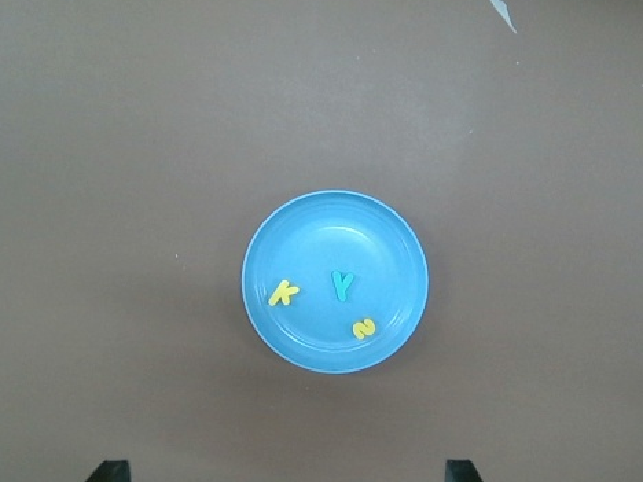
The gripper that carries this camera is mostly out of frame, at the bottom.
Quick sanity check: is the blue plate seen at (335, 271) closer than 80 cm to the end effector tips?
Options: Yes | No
Yes
